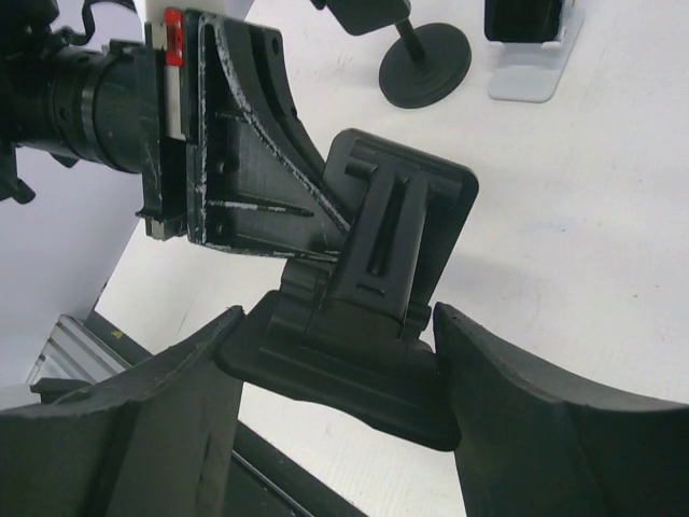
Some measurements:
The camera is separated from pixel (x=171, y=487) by 0.081 metres.
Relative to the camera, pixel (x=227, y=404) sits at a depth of 0.117 metres.
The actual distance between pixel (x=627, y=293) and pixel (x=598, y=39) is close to 0.260 metres.
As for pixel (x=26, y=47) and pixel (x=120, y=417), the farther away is pixel (x=26, y=47).
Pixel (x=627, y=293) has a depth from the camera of 0.332 metres.
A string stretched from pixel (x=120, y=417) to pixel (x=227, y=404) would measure 0.056 metres.
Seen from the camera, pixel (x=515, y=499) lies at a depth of 0.080 metres.
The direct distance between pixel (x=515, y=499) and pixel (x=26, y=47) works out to 0.252 metres.
